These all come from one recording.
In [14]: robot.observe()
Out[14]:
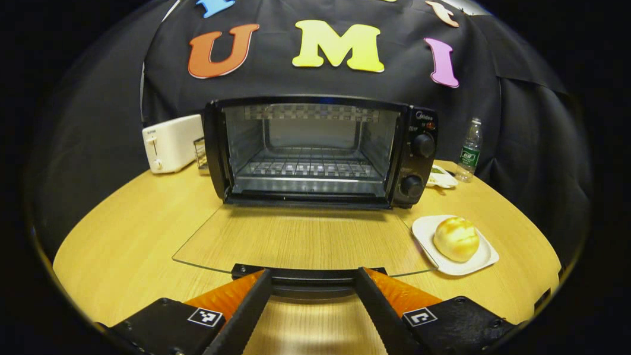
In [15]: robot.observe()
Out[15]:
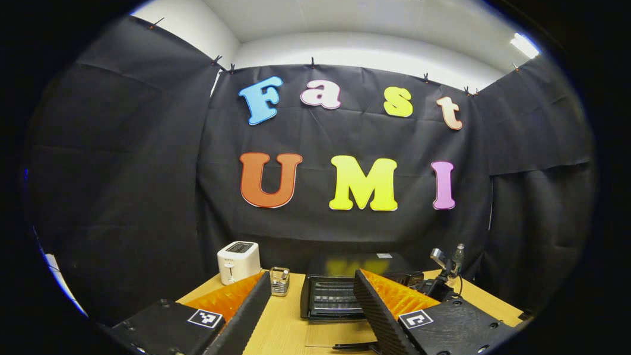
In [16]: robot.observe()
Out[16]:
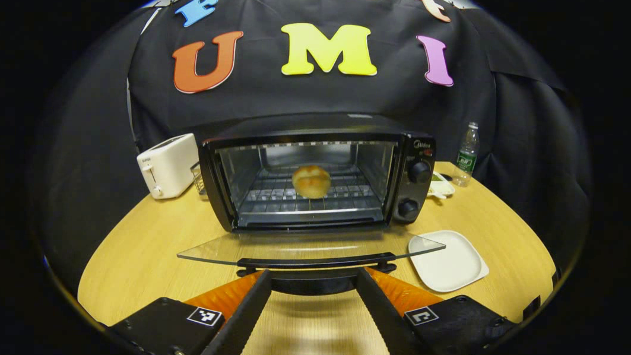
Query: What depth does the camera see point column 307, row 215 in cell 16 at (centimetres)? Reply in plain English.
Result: The z-distance from the camera to point column 307, row 215 in cell 16 is 31.6 centimetres.
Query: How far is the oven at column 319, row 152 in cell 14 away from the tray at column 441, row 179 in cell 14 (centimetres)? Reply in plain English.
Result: A straight line from the oven at column 319, row 152 in cell 14 to the tray at column 441, row 179 in cell 14 would be 34.1 centimetres long.
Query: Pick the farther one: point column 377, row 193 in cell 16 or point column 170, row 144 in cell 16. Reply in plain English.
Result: Of point column 377, row 193 in cell 16 and point column 170, row 144 in cell 16, the more distant from the viewpoint is point column 170, row 144 in cell 16.
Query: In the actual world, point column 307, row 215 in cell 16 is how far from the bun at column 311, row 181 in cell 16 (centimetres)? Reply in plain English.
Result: The real-world distance between point column 307, row 215 in cell 16 and the bun at column 311, row 181 in cell 16 is approximately 6.6 centimetres.
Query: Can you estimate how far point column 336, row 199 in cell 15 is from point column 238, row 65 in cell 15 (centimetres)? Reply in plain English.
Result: The distance separating point column 238, row 65 in cell 15 and point column 336, row 199 in cell 15 is roughly 126.2 centimetres.
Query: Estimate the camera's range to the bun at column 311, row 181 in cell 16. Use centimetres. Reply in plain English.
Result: The distance from the camera to the bun at column 311, row 181 in cell 16 is 32.0 centimetres.
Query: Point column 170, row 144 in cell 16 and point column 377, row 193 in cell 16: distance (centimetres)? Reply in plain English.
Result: The distance from point column 170, row 144 in cell 16 to point column 377, row 193 in cell 16 is 53.9 centimetres.
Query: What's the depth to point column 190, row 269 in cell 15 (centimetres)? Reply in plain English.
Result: Point column 190, row 269 in cell 15 sits 73.7 centimetres from the camera.
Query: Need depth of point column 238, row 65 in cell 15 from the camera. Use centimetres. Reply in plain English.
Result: The distance from the camera to point column 238, row 65 in cell 15 comes out to 107.0 centimetres.
